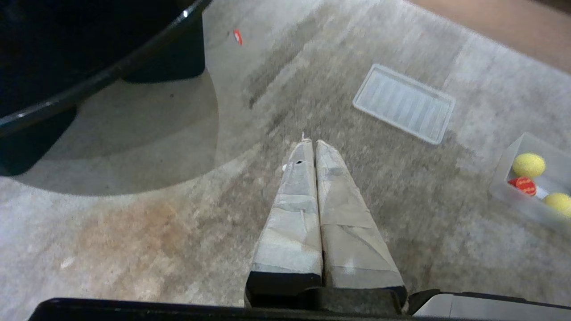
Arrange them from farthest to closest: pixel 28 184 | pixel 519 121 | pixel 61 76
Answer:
1. pixel 519 121
2. pixel 28 184
3. pixel 61 76

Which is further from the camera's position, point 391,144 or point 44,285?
point 391,144

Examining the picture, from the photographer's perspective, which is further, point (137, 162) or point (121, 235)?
point (137, 162)

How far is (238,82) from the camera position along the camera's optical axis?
884 millimetres

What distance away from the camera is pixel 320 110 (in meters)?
0.854

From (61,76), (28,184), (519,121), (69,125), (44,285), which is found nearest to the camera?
(61,76)

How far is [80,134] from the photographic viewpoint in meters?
0.790

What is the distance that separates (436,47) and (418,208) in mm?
596

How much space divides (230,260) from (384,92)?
0.661 m

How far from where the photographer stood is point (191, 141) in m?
0.796

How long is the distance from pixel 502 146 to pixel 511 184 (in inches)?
5.61

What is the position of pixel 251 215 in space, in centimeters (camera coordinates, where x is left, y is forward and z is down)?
(8.3, 71.9, 12.4)

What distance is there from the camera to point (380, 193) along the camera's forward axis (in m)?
0.758

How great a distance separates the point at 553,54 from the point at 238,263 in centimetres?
126.2

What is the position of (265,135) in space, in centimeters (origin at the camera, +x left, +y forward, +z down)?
(5.6, 81.2, -8.6)

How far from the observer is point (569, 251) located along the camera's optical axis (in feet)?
2.360

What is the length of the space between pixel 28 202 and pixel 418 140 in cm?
103.5

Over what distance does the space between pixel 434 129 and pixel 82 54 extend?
847mm

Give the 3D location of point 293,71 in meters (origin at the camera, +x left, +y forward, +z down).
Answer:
(-0.026, 0.911, -0.298)

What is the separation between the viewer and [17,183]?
2.388ft

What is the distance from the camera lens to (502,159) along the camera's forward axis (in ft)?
2.622

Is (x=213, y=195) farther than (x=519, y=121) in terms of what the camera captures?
No

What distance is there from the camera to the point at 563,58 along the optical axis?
99.7 centimetres
